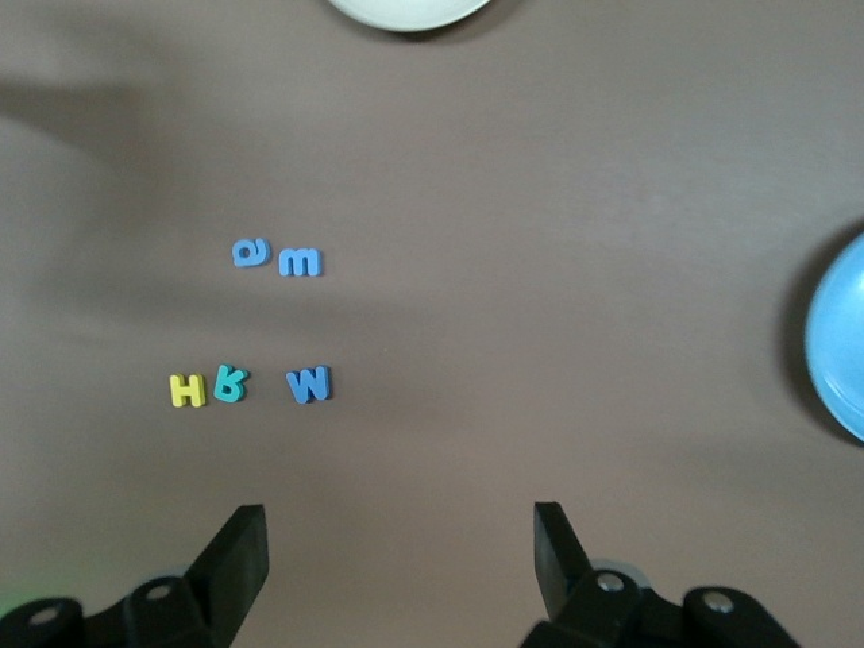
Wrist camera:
If the end effector wanted to touch the blue plate near [834, 317], how should it shift along each of its own axes?

325 millimetres right, 38 millimetres up and 243 millimetres forward.

Work out how far left or right the small blue letter near [307, 384] is from the claw.

About 104 millimetres left.

What's the remaining forward stroke to the small blue letter near [307, 384]?

Looks like 316 millimetres.

